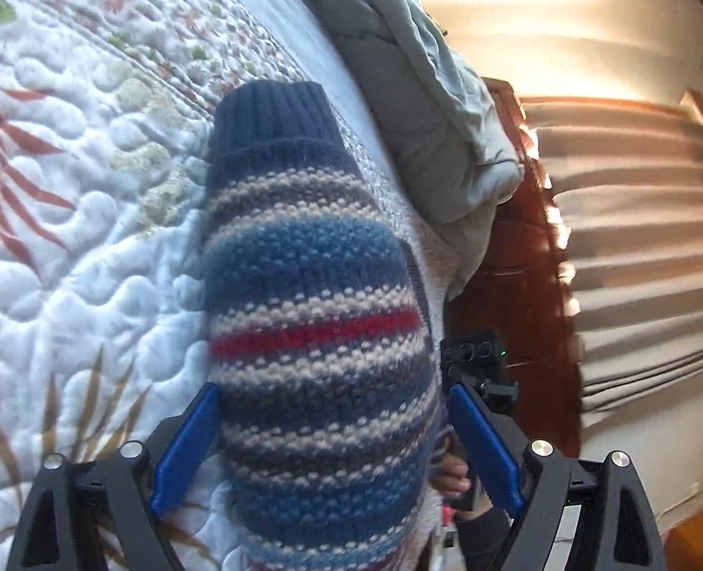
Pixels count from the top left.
Along the camera's viewing axis, the striped sweater near 316,298 is 4.1 inches out.
The distance between the lens and the grey blanket near 418,84 is 19.5 inches.
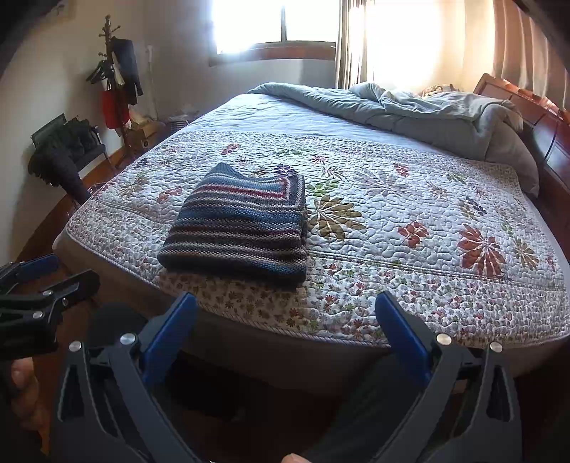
Along the camera's viewing axis, the rumpled grey duvet near 410,110 is 31.7 inches out.
The distance between the lens and the spot at 257,352 is 13.2 inches.
